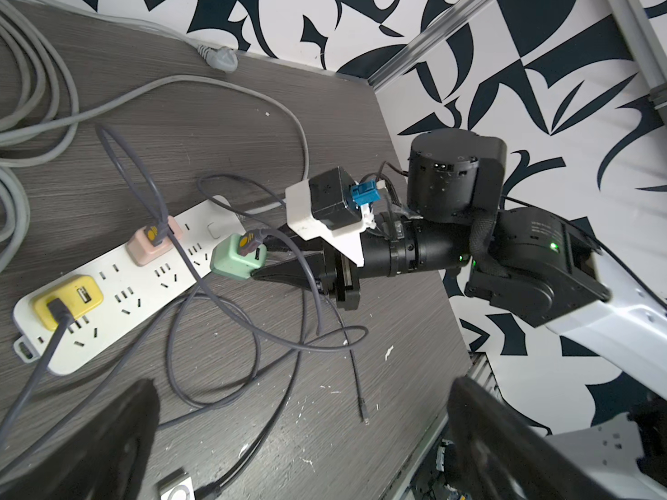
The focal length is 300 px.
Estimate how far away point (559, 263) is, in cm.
22.9
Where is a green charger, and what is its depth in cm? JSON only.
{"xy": [234, 258], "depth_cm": 28.2}
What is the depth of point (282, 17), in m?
0.538
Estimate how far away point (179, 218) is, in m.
0.351
